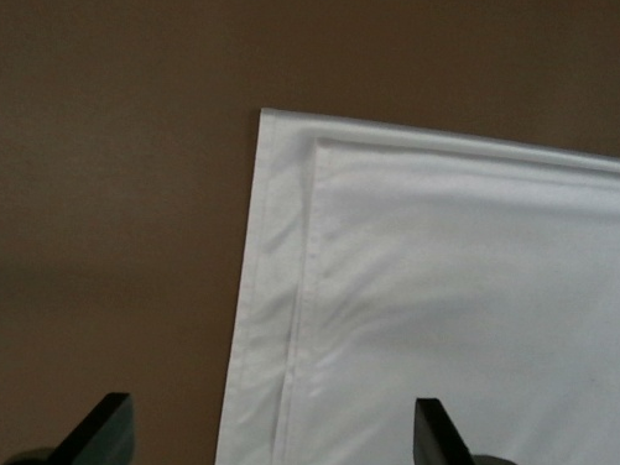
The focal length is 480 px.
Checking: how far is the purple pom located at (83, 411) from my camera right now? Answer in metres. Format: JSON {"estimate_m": null}
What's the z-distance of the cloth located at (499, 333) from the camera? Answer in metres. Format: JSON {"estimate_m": 0.368}
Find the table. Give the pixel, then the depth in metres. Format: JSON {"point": [67, 184], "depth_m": 0.333}
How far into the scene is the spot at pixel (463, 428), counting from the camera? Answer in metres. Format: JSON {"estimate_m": 0.373}
